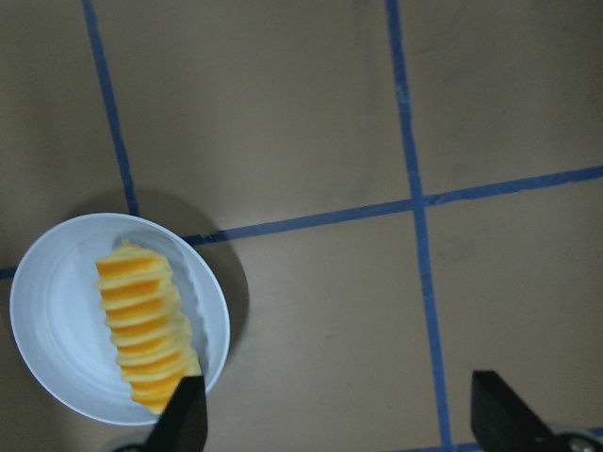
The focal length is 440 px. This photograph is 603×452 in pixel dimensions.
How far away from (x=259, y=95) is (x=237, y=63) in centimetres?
3.1

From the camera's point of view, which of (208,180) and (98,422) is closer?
(208,180)

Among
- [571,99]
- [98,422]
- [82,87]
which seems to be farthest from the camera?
[98,422]

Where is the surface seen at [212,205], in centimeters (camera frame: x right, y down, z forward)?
(-8.0, -1.8, 38.6)

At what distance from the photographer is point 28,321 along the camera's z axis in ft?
1.317

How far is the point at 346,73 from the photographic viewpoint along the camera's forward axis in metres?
0.357

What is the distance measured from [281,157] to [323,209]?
5.7cm

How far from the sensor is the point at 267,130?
1.214 feet

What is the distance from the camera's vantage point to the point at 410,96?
1.170 ft

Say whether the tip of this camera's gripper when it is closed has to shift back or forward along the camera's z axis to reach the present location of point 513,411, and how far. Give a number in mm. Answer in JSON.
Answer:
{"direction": "back", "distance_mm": 42}

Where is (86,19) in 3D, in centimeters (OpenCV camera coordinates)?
(-18.1, -17.2, 36.3)

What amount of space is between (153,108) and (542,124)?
12.69 inches

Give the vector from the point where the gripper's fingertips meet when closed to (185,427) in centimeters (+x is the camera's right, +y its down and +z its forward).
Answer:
(-4.5, -0.1, -3.9)

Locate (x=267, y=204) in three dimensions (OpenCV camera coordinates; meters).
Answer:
(-0.032, -0.019, 0.382)

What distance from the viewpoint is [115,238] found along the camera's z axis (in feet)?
1.287

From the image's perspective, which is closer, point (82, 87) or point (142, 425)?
point (82, 87)

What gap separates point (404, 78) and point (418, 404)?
29.1 cm

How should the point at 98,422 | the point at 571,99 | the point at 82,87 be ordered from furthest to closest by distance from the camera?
the point at 98,422, the point at 82,87, the point at 571,99

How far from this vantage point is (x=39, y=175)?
39.2 cm

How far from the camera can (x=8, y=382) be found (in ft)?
1.429

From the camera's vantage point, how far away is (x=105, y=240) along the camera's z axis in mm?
394

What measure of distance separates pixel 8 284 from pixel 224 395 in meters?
0.231

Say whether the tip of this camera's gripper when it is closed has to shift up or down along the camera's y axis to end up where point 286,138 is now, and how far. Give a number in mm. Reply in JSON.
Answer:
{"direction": "up", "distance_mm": 131}

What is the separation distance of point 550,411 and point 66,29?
1.781ft

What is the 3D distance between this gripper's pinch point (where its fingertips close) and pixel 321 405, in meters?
0.278

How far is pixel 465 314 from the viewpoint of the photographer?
15.27 inches
